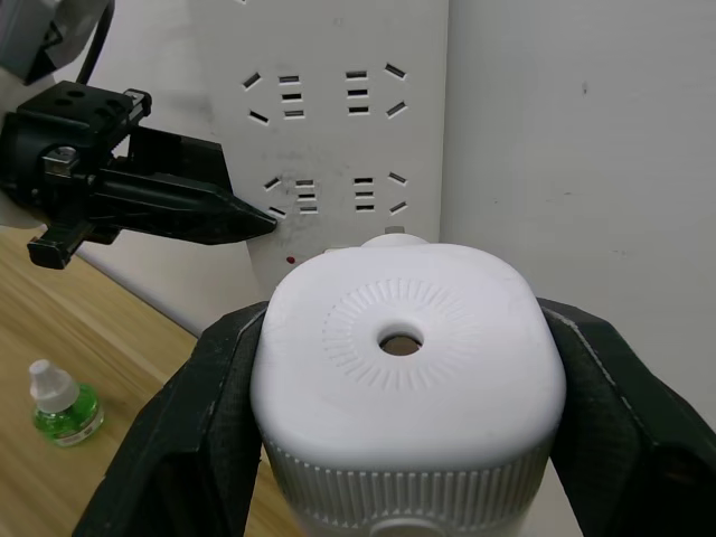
The depth at the spot at column 339, row 344 is 79 millimetres.
Looking through the camera, the spot at column 77, row 273 is about 461 millimetres away.
Between the spot at column 304, row 356 and the spot at column 143, row 177, the one that lies farther from the camera is the spot at column 143, row 177.
